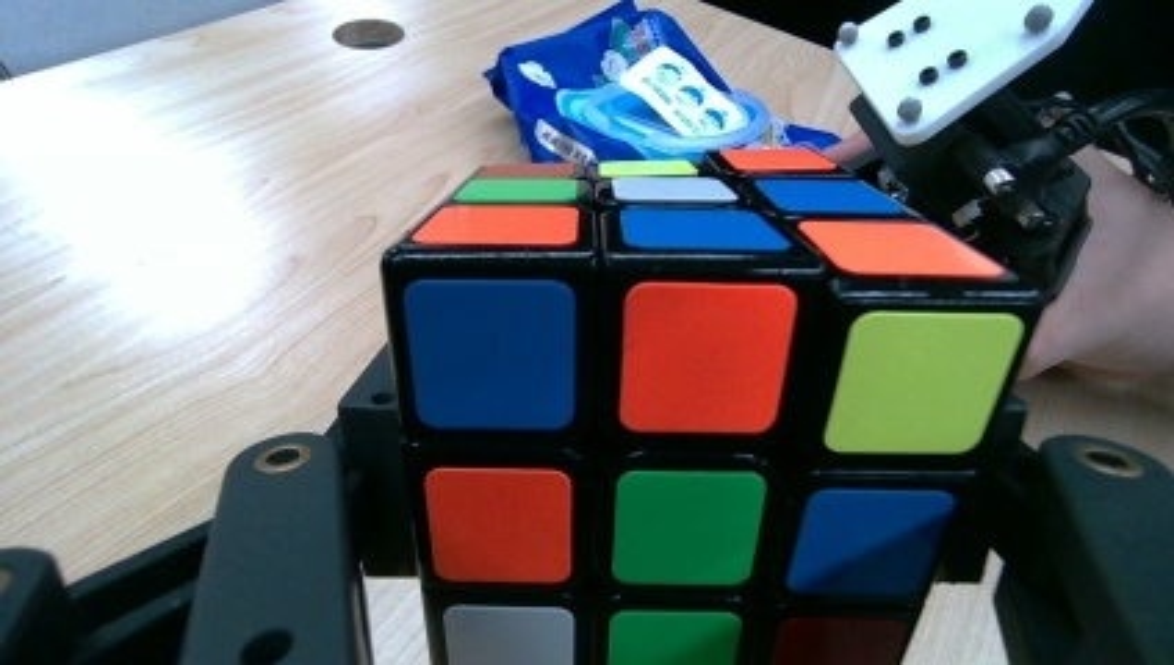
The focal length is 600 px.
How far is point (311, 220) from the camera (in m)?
0.292
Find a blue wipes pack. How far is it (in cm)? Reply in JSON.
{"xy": [613, 90], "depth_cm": 33.3}
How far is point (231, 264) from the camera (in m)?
0.268
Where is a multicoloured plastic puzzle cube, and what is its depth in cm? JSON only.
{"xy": [707, 347], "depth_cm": 6.1}
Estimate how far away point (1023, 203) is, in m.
0.171
